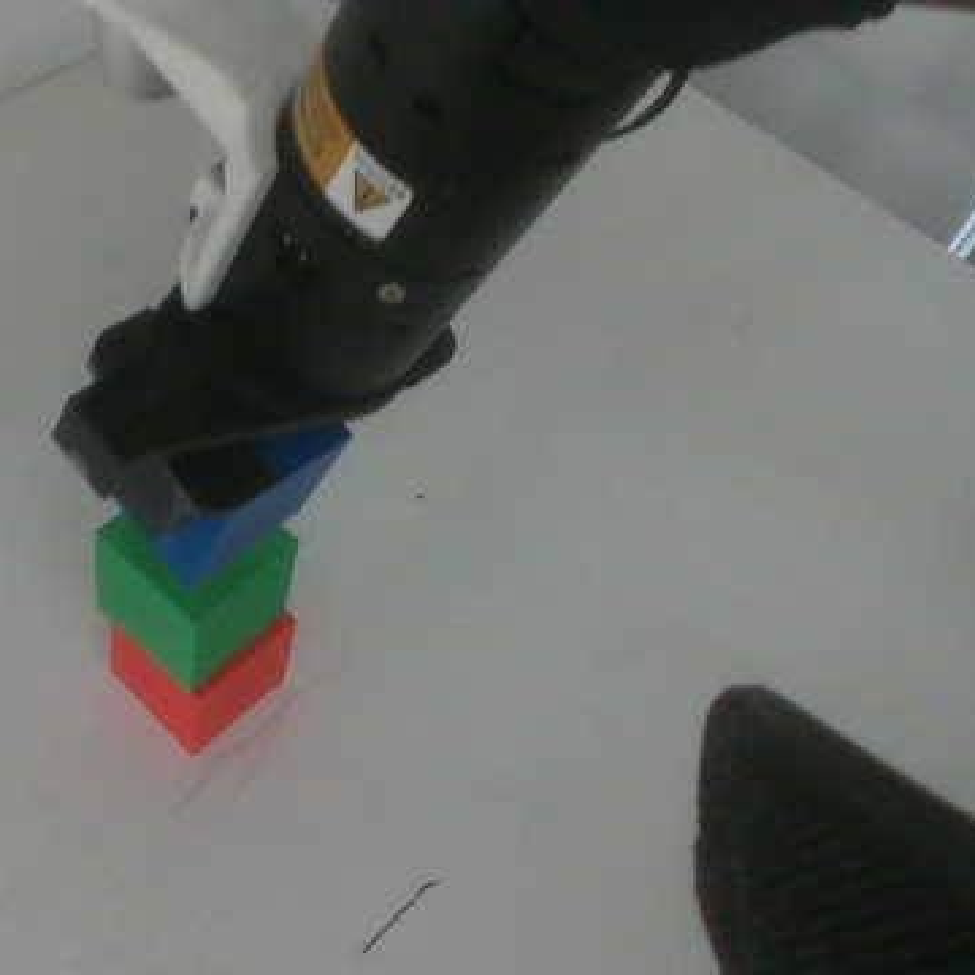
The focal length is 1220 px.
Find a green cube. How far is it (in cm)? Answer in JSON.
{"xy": [193, 624], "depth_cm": 40.3}
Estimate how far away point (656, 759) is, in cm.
50.6
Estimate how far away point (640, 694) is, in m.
0.524
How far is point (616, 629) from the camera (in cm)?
54.3
